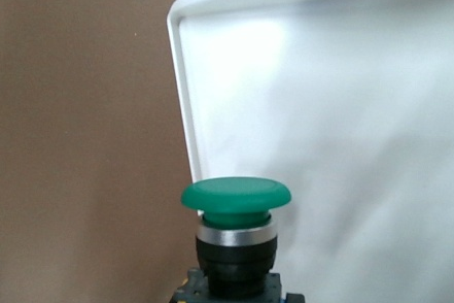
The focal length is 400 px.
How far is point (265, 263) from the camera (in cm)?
14.7
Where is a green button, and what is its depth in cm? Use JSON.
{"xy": [235, 202], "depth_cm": 14.4}
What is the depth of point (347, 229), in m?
0.252
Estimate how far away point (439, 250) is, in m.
0.247
